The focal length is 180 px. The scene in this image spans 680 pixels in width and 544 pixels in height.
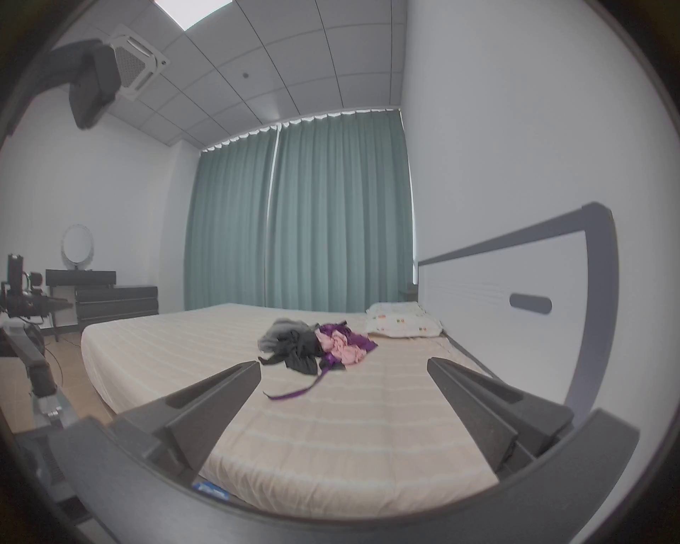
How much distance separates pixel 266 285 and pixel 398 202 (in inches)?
71.23

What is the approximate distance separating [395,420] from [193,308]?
3202mm

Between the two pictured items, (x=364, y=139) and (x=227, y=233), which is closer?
(x=364, y=139)

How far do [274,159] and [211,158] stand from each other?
136.3 centimetres

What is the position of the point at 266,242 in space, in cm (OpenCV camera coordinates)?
(-89.2, -36.1, 213.9)

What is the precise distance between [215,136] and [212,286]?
2.405 meters

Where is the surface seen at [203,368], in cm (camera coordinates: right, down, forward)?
(-48.1, 34.0, 51.2)

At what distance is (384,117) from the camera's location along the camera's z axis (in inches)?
74.52

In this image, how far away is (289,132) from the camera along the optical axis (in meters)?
2.123

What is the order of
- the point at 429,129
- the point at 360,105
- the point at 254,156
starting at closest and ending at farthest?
the point at 429,129 < the point at 360,105 < the point at 254,156

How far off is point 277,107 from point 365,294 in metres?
2.651

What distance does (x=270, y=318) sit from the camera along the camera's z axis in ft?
4.301

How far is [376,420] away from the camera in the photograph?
0.349m

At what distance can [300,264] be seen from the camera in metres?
2.067

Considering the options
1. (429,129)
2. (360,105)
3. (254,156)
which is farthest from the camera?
(254,156)

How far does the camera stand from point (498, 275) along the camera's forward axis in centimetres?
45.4

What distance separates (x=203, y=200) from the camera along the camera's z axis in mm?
2373

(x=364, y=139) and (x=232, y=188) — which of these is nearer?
(x=364, y=139)

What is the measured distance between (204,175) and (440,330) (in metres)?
3.693

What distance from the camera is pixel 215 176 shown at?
234.5cm

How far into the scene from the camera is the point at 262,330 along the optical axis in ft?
3.303

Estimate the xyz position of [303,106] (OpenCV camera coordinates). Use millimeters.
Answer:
(-469, -2172, 1861)

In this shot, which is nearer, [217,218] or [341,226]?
[341,226]
